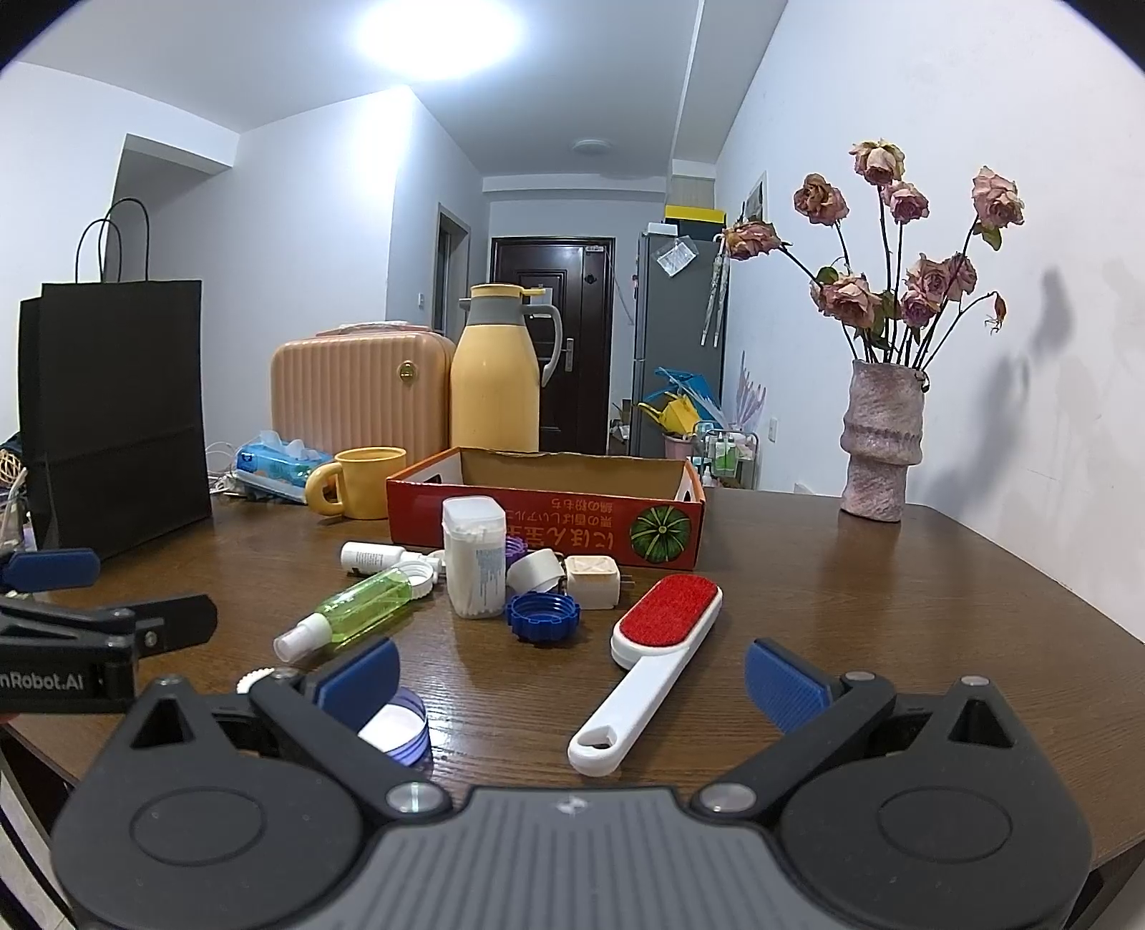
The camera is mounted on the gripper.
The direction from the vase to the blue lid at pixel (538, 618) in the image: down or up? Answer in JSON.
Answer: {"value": "down"}
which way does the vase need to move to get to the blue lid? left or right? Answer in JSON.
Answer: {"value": "left"}
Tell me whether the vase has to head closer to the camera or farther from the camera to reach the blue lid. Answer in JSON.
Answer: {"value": "closer"}
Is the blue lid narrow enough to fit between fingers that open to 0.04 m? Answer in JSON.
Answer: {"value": false}
